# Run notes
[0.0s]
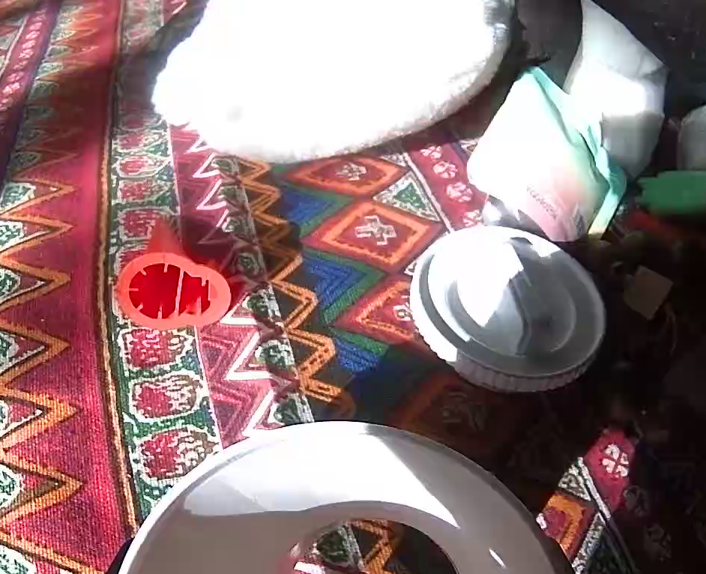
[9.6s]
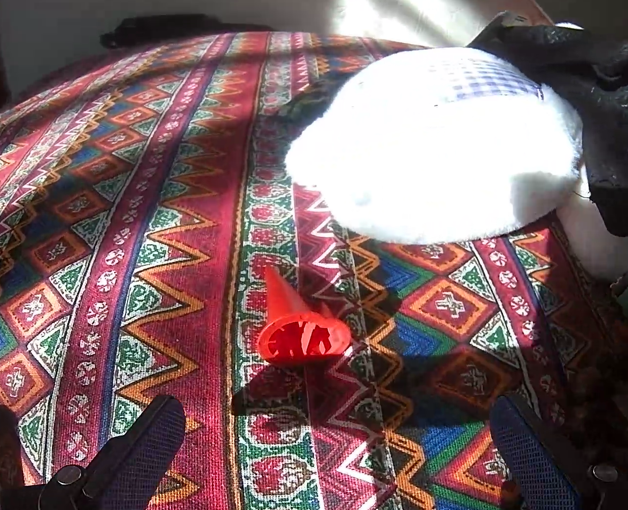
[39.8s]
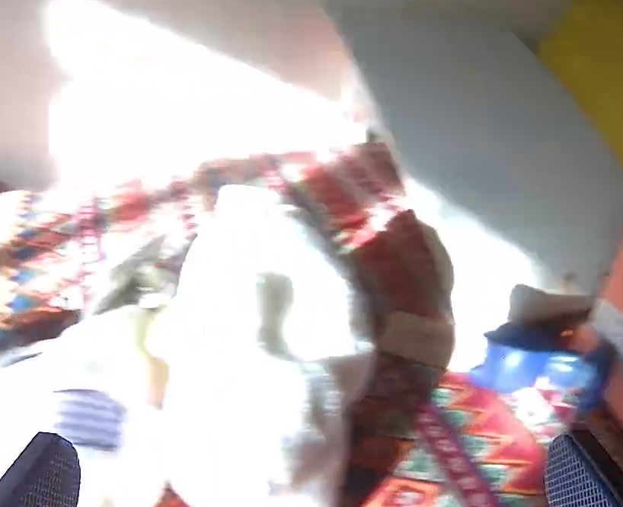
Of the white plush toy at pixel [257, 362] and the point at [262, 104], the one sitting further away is the point at [262, 104].
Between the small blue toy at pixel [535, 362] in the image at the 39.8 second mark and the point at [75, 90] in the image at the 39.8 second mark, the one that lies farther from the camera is the point at [75, 90] in the image at the 39.8 second mark.
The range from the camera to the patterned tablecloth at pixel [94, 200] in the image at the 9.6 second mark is 19.7 cm.
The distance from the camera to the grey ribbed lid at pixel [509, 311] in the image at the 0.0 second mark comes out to 16.3 cm.
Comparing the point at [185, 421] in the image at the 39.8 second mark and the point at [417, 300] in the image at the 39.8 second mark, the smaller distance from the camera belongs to the point at [185, 421] in the image at the 39.8 second mark.
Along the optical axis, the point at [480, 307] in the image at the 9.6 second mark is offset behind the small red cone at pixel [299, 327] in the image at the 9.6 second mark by 2.7 cm.
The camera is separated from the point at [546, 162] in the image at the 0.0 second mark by 19.5 cm.
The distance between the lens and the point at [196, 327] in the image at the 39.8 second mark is 25.6 cm.
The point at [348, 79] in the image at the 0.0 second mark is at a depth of 17.4 cm.
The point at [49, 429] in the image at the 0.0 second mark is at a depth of 14.5 cm.
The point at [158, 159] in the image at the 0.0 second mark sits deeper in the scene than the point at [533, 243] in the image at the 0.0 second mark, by 5.1 cm.
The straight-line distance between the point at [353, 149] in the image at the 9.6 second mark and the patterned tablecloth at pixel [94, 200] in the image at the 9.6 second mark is 16.0 cm.
